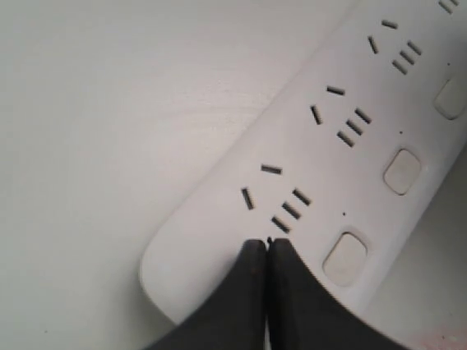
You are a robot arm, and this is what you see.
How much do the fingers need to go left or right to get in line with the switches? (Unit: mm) 27 mm to the right
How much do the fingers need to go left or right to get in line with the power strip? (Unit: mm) 20 mm to the left
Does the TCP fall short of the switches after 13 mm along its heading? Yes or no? yes
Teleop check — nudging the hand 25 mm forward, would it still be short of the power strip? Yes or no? no
